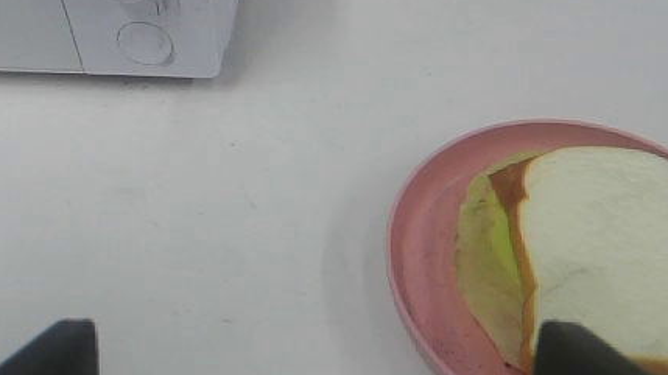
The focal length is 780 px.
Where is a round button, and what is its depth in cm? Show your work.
Location: (144, 42)
Edge pixels: (119, 43), (172, 43)
Size in the image = 172 - 119 = 53 px
Real size ≈ 3.5 cm
Distance = focal length × real size / size in the image = 780 × 3.5 / 53 = 51.5 cm
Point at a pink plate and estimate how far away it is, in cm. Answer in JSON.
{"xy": [446, 330], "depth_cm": 41.5}
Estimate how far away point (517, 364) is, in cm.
39.1
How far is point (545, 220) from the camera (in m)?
0.409
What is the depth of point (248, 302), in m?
0.434
